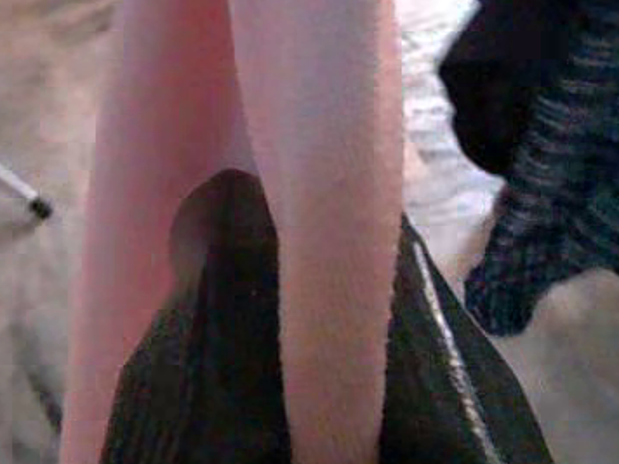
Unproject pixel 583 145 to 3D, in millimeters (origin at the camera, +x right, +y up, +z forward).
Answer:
(176, 58, 475)

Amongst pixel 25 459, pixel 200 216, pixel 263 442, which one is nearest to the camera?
pixel 263 442

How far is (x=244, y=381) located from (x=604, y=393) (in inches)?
38.96

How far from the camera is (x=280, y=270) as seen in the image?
0.202 ft

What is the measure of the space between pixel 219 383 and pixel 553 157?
0.465 meters

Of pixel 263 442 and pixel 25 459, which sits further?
pixel 25 459

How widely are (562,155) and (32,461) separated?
653 millimetres

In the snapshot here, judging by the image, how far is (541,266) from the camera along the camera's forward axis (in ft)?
1.684

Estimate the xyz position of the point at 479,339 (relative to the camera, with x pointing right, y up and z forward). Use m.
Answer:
(0.015, -0.010, 0.067)

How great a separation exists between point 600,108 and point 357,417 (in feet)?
1.462

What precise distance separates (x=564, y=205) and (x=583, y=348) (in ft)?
1.805

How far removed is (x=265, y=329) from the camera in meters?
0.061

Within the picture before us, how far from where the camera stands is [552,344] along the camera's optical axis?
0.990m

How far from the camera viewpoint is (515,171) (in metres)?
0.510

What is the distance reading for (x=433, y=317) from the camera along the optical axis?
0.064 m

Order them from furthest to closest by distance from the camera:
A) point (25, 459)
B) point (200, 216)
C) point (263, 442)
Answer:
point (25, 459) → point (200, 216) → point (263, 442)

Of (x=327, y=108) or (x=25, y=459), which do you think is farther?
(x=25, y=459)

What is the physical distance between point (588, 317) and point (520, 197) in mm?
586

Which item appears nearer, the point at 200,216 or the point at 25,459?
the point at 200,216

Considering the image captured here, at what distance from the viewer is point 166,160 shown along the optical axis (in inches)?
3.89

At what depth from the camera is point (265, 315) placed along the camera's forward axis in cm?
6.2

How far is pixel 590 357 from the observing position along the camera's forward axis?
98.5 cm

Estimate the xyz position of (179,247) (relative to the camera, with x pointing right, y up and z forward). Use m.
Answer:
(-0.014, -0.002, 0.075)
